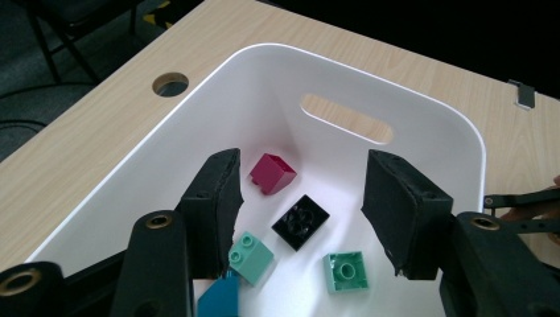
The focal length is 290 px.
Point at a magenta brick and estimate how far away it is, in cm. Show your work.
Position in the image: (274, 173)
Endpoints: (258, 161), (284, 186)
Size in pixels = √((284 - 258)² + (186 - 161)²) = 36 px
Actual size ≈ 3.7 cm
Depth = focal length · actual size / size in pixels = 290 · 3.7 / 36 = 29.8 cm
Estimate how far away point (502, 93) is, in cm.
41.6
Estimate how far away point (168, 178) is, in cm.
19.8
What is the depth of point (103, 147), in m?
0.335
